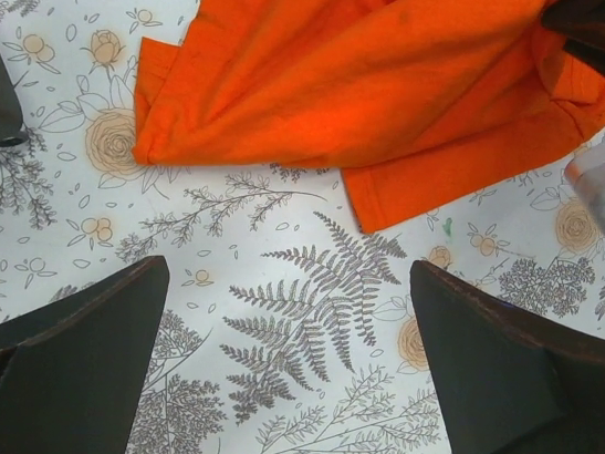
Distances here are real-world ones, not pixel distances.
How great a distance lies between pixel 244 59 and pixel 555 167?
0.239m

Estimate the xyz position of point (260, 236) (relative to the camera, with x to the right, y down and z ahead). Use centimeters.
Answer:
(-2.7, 0.6, 27.4)

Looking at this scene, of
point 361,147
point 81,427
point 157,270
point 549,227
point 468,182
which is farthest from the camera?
point 549,227

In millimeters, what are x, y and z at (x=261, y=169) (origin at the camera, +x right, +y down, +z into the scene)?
(-26, -36, 271)

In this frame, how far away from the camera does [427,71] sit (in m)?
0.253

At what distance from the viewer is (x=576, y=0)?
23.5 cm

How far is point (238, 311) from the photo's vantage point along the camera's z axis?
0.275 metres

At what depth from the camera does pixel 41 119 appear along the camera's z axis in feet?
0.790

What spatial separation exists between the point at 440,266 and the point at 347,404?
11.4 centimetres

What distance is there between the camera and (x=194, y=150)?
23.3 cm

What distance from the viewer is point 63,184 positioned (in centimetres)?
24.6

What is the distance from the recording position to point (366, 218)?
286 millimetres

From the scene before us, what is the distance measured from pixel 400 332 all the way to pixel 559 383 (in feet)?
0.786

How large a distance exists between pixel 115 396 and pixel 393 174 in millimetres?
223

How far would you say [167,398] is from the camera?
26.9 centimetres

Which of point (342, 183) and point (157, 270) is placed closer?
point (157, 270)

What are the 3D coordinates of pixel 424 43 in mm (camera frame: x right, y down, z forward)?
(68, -102, 240)

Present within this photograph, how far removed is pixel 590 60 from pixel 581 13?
0.080 ft

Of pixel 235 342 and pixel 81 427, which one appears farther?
pixel 235 342

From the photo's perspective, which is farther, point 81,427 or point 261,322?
point 261,322

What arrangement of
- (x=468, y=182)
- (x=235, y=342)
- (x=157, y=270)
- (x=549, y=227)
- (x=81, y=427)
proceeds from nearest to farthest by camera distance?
(x=81, y=427) → (x=157, y=270) → (x=235, y=342) → (x=468, y=182) → (x=549, y=227)

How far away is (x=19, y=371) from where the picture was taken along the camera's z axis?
70 millimetres

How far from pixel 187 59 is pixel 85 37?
0.194ft
